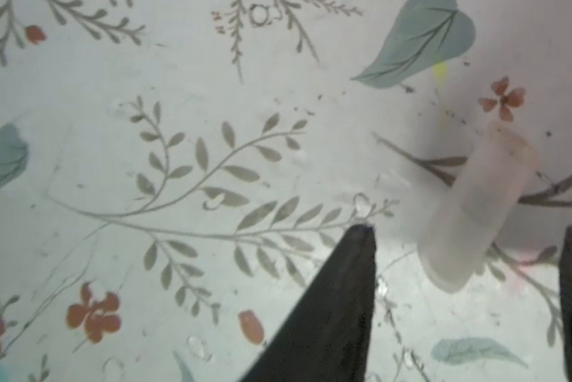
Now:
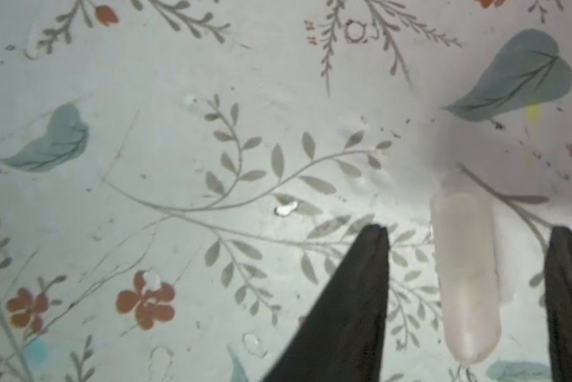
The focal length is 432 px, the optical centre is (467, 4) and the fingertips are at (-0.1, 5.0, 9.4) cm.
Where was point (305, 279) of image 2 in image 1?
[240, 273]
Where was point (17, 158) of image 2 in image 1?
out of view
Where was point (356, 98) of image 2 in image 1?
[267, 81]
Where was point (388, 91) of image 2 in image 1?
[297, 69]
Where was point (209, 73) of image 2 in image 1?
[130, 76]
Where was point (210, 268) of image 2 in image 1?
[150, 272]
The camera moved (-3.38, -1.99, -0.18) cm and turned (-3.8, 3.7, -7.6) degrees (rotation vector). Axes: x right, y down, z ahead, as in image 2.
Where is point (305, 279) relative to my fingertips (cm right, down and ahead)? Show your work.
In image 1: (240, 273)
Lens distortion: small
Without the rotation = (240, 273) rotated by (3.8, -3.7, 7.6) degrees = (180, 211)
Disparity in x = 180 − 305 = -125 px
Pixels from centre = 180 − 467 = -287 px
Depth = (focal length × move right − pixels from centre × move ahead) / disparity = (432 × (-3.38) − (-287) × (-0.18)) / (-125) = (-1460.16 − 51.66) / (-125) = -1511.82 / (-125) = 12.1 cm
Right of the camera ≈ -4.6 cm
Down from the camera ≈ 7.2 cm
From the fingertips = (right, down, depth) − fingertips = (-4.6, 7.2, 12.1) − (-0.1, 5.0, 9.4) = (-4.5, 2.2, 2.7) cm
Between the fingers? no
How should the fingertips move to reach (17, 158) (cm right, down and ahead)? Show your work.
In image 1: out of view, so can't triangulate
Estimated depth ≈ 12.2 cm
Right of the camera ≈ -12.8 cm
Down from the camera ≈ 4.1 cm
From the fingertips = (right, down, depth) − fingertips = (-12.8, 4.1, 12.2) − (-0.1, 5.0, 9.4) = (-12.7, -0.9, 2.8) cm
Between the fingers? no
